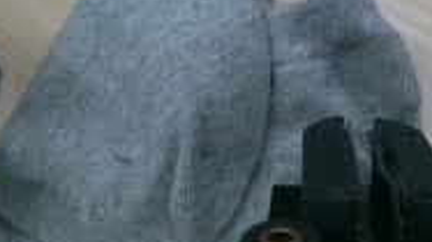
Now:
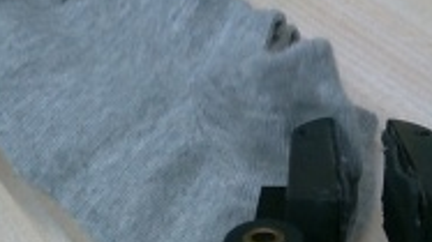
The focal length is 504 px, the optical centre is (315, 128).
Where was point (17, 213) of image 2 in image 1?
out of view
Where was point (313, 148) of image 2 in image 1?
on the gripper
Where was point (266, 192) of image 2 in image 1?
on the gripper
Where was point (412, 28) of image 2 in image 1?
out of view
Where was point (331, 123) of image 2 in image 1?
on the gripper
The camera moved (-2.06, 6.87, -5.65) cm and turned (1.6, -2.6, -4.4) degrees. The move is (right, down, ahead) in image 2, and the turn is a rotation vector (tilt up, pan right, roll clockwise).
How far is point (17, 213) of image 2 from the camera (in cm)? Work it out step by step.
Same point in image 1: out of view, so can't triangulate
Depth ≈ 14.9 cm
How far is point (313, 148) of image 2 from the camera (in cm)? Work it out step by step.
Same point in image 1: it moves with the camera, so can't triangulate
Depth ≈ 8.8 cm
